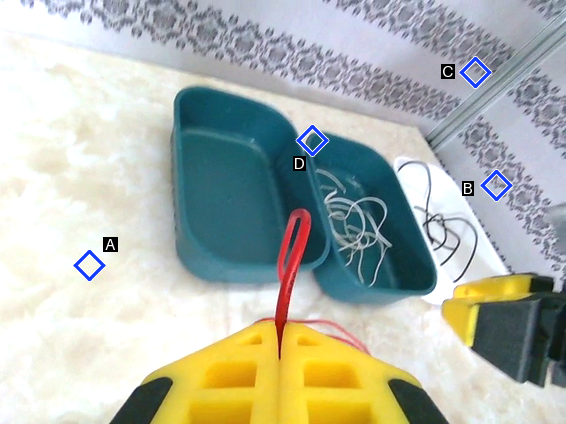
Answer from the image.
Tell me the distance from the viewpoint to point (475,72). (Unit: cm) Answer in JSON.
{"answer_cm": 73.7}

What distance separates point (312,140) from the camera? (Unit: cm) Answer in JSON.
{"answer_cm": 48.5}

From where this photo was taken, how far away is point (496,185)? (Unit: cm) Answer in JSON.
{"answer_cm": 77.4}

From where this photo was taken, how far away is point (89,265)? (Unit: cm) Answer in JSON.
{"answer_cm": 31.0}

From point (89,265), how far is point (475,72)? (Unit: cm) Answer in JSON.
{"answer_cm": 81.0}

